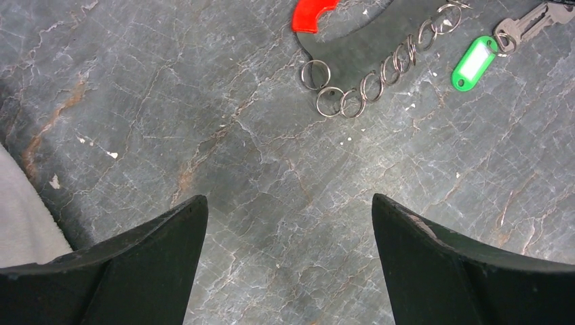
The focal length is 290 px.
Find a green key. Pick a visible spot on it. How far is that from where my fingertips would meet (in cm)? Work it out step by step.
Where the fingertips would meet: at (288, 200), depth ≈ 14.9 cm
Green key: at (474, 63), depth ≈ 24.1 cm
Forward = object depth - fingertip depth = 24.1 - 14.9 = 9.2 cm
Right of the fingertips ≈ 15.3 cm
Down from the fingertips ≈ -10.1 cm
Distance = √(forward² + right² + down²) = √(9.2² + 15.3² + (-10.1)²) = 20.5 cm
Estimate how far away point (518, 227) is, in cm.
26.8
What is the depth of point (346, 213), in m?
0.248
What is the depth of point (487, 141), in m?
0.254
